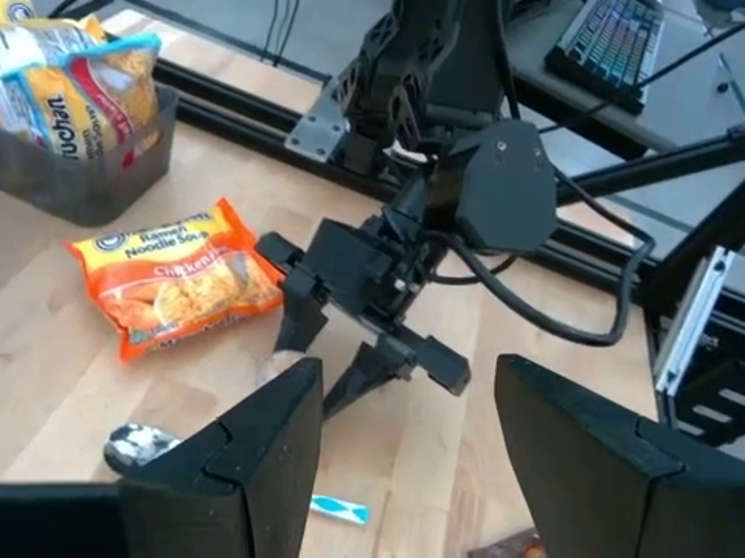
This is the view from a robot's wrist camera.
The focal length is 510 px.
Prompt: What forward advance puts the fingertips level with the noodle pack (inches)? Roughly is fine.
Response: Around 10 inches forward.

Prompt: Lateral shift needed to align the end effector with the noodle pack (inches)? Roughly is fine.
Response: Roughly 6 inches to the left for the noodle pack.

